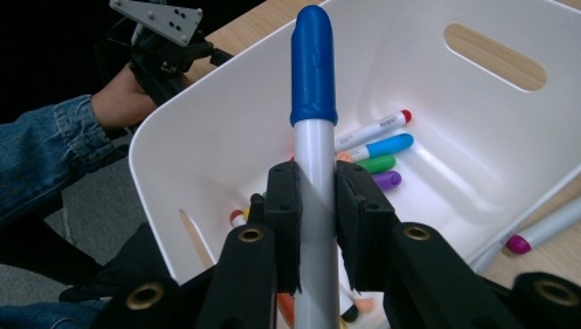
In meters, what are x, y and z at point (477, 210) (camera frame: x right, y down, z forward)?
(0.167, 0.041, 0.263)

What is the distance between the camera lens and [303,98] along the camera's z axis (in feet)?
0.33

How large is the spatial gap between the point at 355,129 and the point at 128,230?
985 mm

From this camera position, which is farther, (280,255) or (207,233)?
(207,233)

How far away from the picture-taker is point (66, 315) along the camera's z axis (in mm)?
293

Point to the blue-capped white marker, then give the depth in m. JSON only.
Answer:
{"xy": [313, 137], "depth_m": 0.097}

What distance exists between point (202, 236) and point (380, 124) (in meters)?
0.20

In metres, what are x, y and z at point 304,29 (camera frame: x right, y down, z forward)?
(0.005, -0.049, 0.108)

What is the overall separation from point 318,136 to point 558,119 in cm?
20.6

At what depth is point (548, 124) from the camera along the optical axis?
21.1 cm

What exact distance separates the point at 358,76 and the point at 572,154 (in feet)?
0.58

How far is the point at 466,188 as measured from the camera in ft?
0.89

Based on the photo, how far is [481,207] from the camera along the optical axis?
10.37 inches

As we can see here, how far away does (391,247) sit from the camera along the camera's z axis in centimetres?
7.0

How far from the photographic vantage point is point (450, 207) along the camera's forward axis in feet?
0.88

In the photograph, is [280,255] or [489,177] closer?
[280,255]

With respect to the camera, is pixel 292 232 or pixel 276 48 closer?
pixel 292 232

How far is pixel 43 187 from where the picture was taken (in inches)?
13.07
